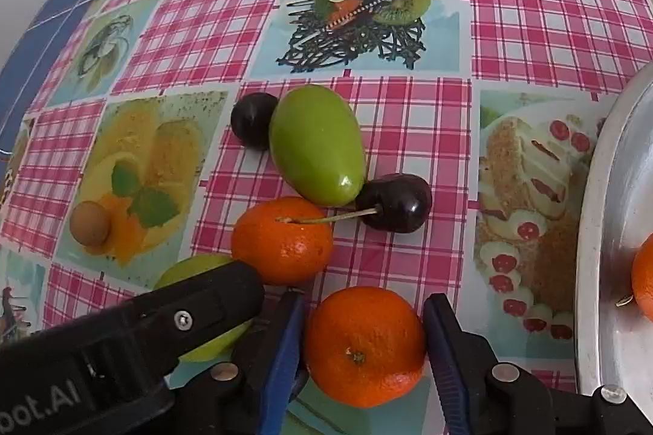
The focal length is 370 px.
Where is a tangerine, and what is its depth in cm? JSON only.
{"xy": [284, 251], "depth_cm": 12.4}
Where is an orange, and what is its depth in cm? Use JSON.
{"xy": [364, 336], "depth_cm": 10.4}
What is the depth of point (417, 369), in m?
0.106
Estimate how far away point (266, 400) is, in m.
0.072
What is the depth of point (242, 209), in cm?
16.4
